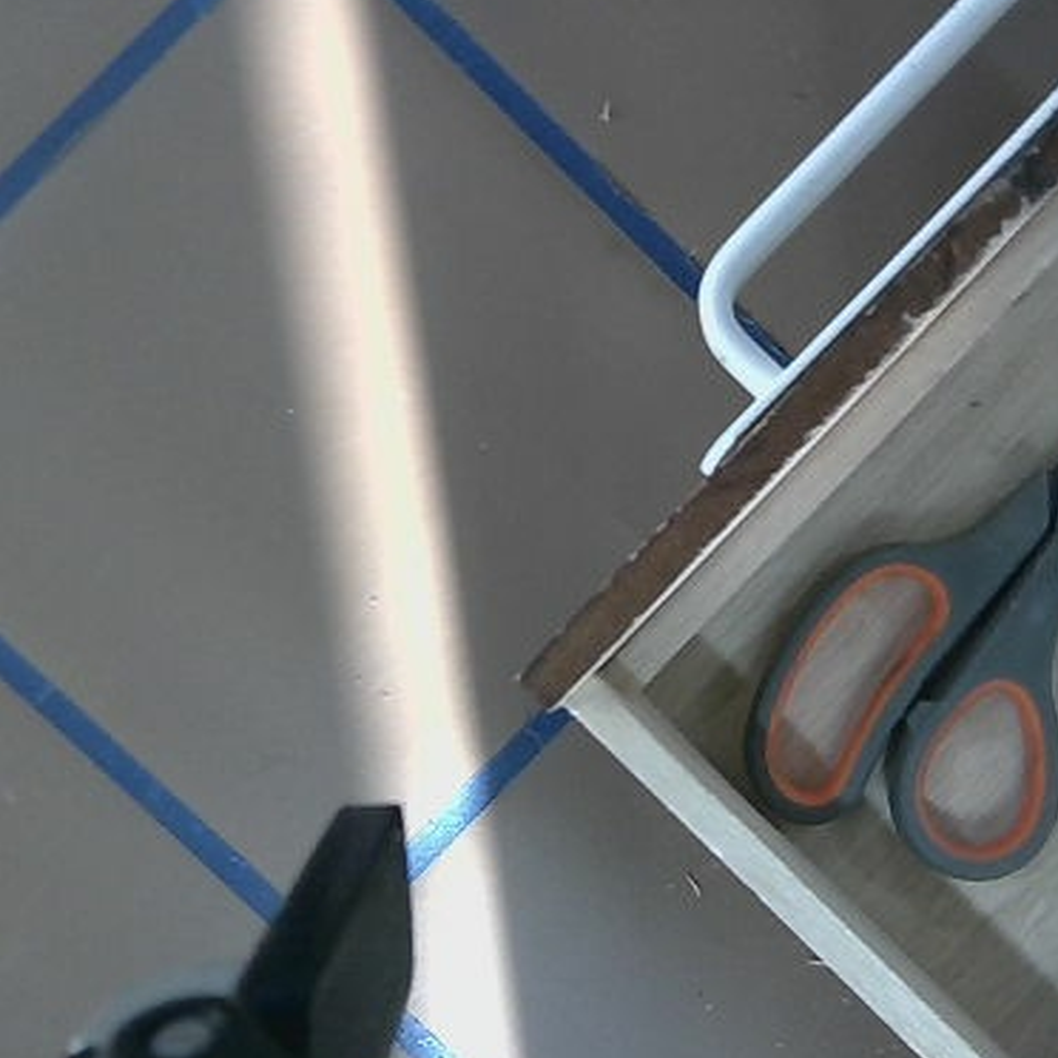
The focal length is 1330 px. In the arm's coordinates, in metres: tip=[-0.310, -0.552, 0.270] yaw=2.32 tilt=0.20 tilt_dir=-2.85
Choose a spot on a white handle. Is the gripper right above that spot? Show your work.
White handle: pixel (911, 81)
Spot straight below the gripper: (707, 640)
Gap right in the picture ≈ 0.043 m
Gap up in the picture ≈ 0.125 m
Picture right, in the arm's axes = (cos(yaw), sin(yaw)) = (cos(2.32), sin(2.32)) = (-0.681, 0.732)
Picture up, in the arm's axes = (-sin(yaw), cos(yaw)) = (-0.732, -0.681)
Move = gap right × picture right + gap up × picture up = 0.043 × (-0.681, 0.732) + 0.125 × (-0.732, -0.681) = (-0.121, -0.054) m
Goal = tip + move = (-0.310, -0.552) + (-0.121, -0.054) = (-0.431, -0.606) m
Length of the move = √((-0.121)² + (-0.054)²) = 0.133 m
Lined up (within 0.02 m)? 0.133 ≥ 0.02, so no
